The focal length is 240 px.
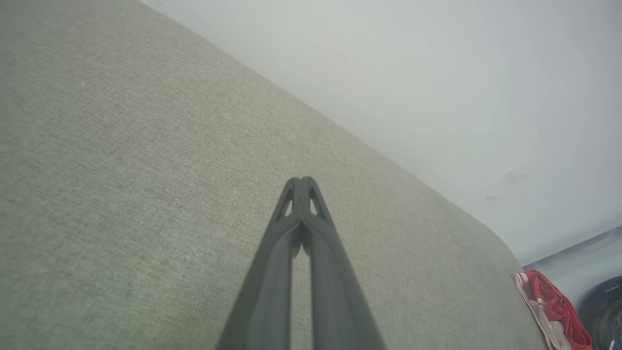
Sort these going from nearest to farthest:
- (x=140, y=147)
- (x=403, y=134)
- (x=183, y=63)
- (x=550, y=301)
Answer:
(x=140, y=147)
(x=183, y=63)
(x=550, y=301)
(x=403, y=134)

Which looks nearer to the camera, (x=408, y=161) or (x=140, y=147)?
(x=140, y=147)

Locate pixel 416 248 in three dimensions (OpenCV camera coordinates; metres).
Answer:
(0.140, 0.109, 0.313)

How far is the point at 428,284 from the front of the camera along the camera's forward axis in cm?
28.1

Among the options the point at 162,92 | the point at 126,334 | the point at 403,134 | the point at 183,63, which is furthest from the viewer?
the point at 403,134

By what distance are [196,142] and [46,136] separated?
10.1cm

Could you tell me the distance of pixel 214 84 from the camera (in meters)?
0.303

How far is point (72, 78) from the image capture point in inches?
7.59

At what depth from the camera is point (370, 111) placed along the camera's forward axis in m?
0.654

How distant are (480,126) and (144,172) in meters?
0.775

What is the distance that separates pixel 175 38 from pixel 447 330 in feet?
1.660

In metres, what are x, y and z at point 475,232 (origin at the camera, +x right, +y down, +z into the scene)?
(0.352, 0.140, 0.500)

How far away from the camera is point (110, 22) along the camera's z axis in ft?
0.895

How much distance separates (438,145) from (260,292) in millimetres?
756

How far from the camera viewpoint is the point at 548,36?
0.511 metres

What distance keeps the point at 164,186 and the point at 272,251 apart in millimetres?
150

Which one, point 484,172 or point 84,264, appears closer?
point 84,264

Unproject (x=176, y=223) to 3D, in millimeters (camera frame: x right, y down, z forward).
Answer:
(-97, 41, 168)

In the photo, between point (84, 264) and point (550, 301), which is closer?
point (84, 264)

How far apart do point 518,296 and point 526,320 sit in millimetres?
46

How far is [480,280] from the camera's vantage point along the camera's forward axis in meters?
0.363

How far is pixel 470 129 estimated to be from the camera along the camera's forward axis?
66.1 cm

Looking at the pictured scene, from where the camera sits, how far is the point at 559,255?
0.957 meters
